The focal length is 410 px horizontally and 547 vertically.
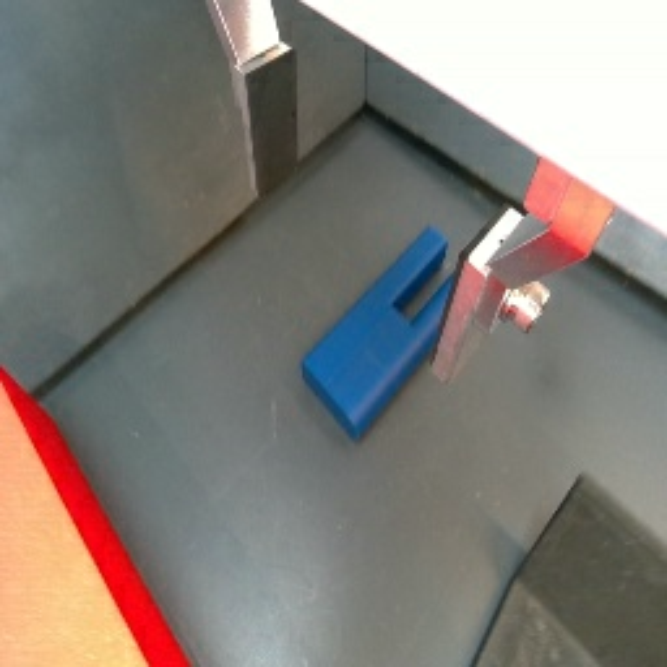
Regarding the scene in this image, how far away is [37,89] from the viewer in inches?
7.74

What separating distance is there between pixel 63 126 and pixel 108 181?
0.027m

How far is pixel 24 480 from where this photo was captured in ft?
0.453

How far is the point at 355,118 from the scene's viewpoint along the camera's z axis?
12.05 inches

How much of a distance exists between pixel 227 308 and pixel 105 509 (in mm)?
96

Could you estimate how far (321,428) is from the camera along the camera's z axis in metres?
0.199

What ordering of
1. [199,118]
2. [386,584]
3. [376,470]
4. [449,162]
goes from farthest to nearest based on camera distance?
[449,162], [199,118], [376,470], [386,584]

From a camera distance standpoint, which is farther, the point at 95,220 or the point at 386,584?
the point at 95,220

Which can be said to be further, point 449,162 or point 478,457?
point 449,162

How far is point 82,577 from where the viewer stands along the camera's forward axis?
12.4cm

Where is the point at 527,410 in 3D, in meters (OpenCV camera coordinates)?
(0.100, 0.028, 0.201)

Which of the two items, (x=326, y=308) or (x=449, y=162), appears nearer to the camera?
(x=326, y=308)

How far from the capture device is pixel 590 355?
0.213m

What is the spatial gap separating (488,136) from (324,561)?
8.48 inches

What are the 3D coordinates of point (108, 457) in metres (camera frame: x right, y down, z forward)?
(-0.104, 0.044, 0.194)

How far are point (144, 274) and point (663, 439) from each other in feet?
0.889

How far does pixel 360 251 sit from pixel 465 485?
118 mm

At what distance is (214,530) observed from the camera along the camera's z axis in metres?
0.179

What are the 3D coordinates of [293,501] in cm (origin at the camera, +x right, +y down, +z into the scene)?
(-1.5, 5.6, 18.3)

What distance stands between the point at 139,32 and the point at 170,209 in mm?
72

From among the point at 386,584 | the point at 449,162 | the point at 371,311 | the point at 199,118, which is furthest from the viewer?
the point at 449,162

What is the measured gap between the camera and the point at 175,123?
0.757 ft

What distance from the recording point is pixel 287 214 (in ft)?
0.864
